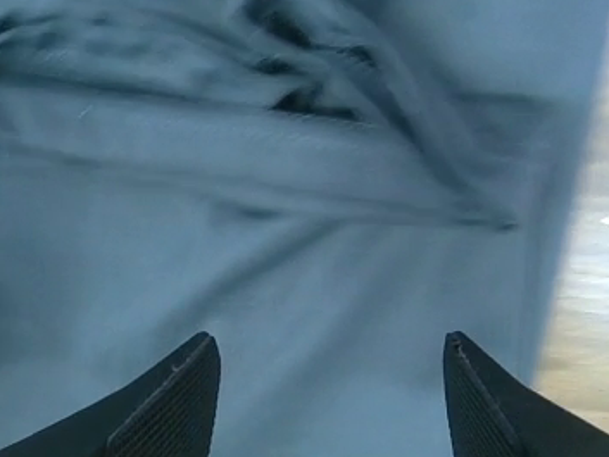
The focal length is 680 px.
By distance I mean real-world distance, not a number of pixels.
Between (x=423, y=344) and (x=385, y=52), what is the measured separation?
9.9 cm

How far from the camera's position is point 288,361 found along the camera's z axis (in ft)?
0.816

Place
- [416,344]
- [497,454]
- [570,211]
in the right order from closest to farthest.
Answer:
[497,454] < [570,211] < [416,344]

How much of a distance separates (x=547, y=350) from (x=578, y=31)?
0.104 metres

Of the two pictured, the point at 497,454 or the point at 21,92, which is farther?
the point at 21,92

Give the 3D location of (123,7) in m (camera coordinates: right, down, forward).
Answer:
(-0.056, -0.069, 0.219)

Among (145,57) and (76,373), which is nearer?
(145,57)

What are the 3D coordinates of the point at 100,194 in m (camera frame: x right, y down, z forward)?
(-0.071, -0.012, 0.244)

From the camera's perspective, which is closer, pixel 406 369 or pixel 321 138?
pixel 321 138

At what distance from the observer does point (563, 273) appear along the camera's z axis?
214 millimetres

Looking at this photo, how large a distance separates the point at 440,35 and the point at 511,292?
0.281 ft

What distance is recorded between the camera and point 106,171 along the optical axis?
0.783 feet

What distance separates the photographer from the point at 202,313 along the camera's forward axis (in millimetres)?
251

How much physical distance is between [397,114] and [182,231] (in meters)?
0.086

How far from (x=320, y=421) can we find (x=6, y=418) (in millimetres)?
137

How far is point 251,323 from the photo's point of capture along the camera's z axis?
0.811ft

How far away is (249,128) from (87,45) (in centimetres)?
5.9

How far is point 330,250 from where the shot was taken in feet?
0.756

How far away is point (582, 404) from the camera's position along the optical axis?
227 millimetres

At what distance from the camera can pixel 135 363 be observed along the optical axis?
265 mm

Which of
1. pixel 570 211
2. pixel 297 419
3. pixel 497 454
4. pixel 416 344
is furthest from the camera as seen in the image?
pixel 297 419

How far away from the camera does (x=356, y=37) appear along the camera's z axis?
0.205m

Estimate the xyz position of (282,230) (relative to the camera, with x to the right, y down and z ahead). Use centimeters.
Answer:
(-0.7, 0.1, 23.2)
